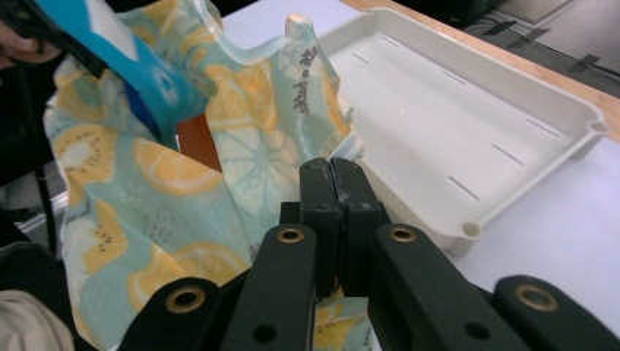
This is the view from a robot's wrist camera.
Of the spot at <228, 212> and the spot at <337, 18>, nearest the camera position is the spot at <228, 212>.
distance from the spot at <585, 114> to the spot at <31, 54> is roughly 519 mm
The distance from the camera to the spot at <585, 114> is 301 mm.
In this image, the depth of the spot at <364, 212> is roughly 82 mm.
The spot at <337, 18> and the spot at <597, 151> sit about 402 mm from each other.
